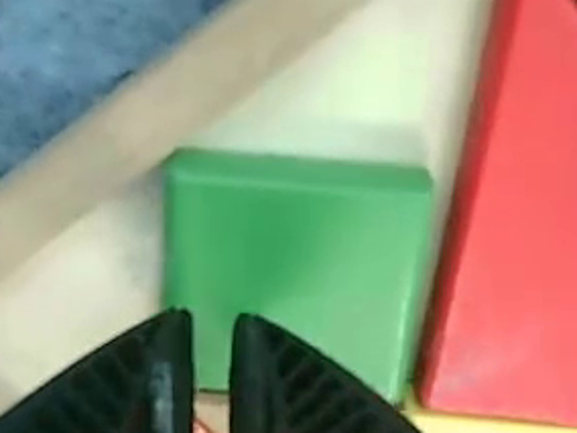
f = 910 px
Operator: In this picture, how far from the camera is the wooden tray at pixel <189, 84>?
A) 18 inches B) 7 inches C) 5 inches D) 11 inches
Robot: C
Operator: How far off is the point at <336, 59> from whoever took this picture?
A) 2 inches B) 1 inch C) 3 inches D) 5 inches
Robot: D
Operator: Along the viewing direction, how far away is the point at <391, 21>?
A) 7 inches B) 5 inches C) 3 inches
Robot: B
Operator: How far into the scene is the point at <141, 224>, counting from the camera?
A) 3 inches B) 5 inches C) 1 inch
Robot: B
